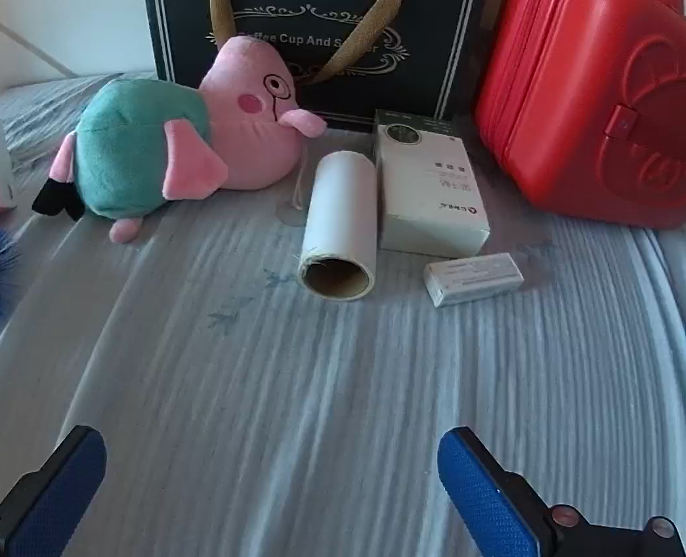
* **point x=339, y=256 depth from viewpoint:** 23.2 centimeters
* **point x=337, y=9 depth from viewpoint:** 27.3 centimeters
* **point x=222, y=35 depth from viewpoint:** 28.7 centimeters
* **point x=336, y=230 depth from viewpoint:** 24.0 centimeters
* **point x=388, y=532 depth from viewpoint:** 17.8 centimeters
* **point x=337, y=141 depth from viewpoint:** 36.2 centimeters
